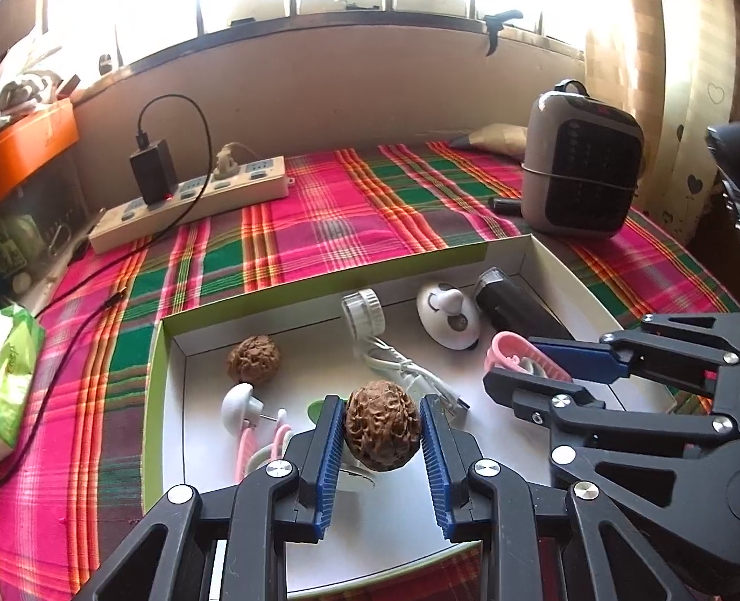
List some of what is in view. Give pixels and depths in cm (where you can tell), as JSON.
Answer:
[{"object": "white knob", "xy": [238, 406], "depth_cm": 13.4}, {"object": "walnut", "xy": [379, 426], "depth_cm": 9.6}, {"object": "plaid cloth", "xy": [326, 213], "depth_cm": 30.6}, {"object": "small clear-capped plug", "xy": [364, 310]}, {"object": "white box", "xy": [552, 267], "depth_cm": 19.0}, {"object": "white cable", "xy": [407, 372]}]

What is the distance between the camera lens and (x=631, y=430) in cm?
7.1

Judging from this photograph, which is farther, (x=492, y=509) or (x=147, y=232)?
(x=147, y=232)

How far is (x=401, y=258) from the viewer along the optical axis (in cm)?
18.8

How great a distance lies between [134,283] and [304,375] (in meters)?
0.202

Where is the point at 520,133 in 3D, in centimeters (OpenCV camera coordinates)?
(21.3, -24.4, 39.9)

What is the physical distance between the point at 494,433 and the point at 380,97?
0.478 meters

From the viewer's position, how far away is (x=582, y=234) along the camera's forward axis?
25.8cm

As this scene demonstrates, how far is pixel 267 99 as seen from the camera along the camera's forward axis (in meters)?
0.404

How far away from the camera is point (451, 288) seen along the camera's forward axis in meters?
0.188

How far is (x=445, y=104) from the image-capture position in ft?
1.502

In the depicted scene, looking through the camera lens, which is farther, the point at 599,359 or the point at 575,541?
the point at 599,359

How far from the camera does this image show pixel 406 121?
1.538ft

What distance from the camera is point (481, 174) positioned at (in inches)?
14.94

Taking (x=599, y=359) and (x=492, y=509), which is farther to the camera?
(x=599, y=359)

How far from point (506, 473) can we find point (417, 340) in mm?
119

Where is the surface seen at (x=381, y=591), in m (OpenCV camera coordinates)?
(0.004, 0.115, 0.094)

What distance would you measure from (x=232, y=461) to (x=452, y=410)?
0.109 metres
